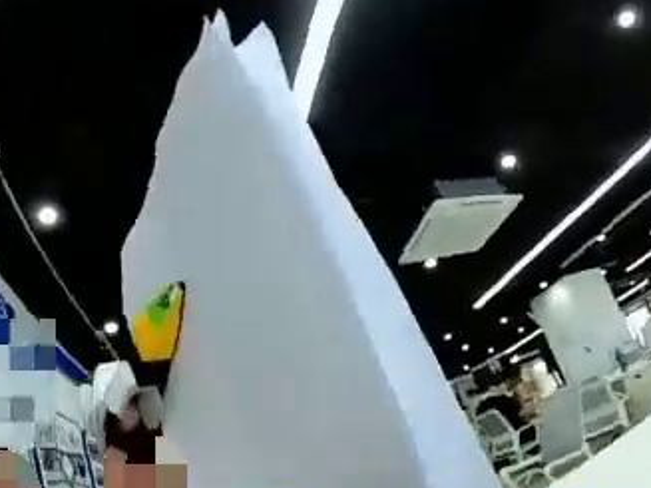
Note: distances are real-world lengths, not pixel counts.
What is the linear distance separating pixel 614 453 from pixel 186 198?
0.793m

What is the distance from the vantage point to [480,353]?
16.333ft

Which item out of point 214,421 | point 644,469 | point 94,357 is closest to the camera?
point 214,421

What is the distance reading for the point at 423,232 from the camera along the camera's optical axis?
3469 millimetres

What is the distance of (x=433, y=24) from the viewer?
7.480 feet

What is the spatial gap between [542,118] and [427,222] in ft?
4.504

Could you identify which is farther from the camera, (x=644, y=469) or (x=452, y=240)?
(x=452, y=240)

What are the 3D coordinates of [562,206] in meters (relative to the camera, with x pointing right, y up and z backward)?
(2.711, 0.534, -4.334)

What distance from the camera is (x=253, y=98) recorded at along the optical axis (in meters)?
0.196

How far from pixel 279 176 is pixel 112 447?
0.787ft

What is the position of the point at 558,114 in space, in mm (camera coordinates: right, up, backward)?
(1913, 1209, -3108)

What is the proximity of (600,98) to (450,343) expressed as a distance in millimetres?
3472

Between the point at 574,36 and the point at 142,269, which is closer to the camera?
the point at 142,269

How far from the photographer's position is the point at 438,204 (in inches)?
124.53

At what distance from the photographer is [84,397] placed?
12.15 inches

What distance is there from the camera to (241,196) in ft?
0.644

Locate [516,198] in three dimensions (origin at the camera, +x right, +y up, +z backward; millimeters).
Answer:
(1608, 438, -3328)

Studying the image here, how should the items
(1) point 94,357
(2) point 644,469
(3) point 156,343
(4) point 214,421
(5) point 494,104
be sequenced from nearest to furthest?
(4) point 214,421
(3) point 156,343
(2) point 644,469
(5) point 494,104
(1) point 94,357

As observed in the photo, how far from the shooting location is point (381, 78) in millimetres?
2590

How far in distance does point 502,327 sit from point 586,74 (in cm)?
353.3

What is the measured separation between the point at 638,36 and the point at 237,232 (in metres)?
3.657

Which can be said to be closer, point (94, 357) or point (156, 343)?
point (156, 343)

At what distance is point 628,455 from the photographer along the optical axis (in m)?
0.495
